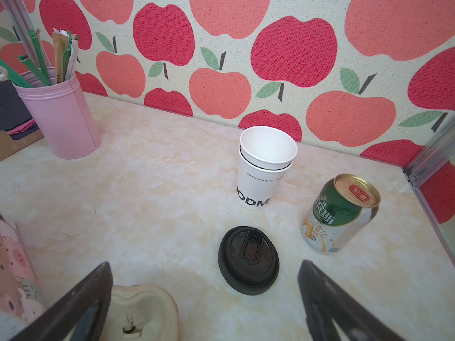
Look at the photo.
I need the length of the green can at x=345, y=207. It's 11.9 centimetres long.
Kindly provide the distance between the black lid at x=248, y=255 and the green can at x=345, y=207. Best guess: 14.0 centimetres.
